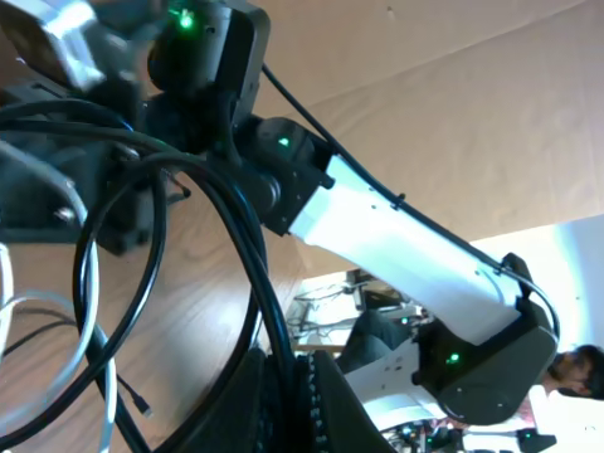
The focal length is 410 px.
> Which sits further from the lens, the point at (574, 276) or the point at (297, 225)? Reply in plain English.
Of the pair the point at (297, 225) and the point at (574, 276), the one farther out is the point at (574, 276).
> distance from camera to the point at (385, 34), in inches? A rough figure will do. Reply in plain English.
The camera is separated from the point at (385, 34) by 32 inches.
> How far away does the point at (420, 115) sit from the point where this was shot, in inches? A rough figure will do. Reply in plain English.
Seen from the camera, the point at (420, 115) lies at a depth of 34 inches.
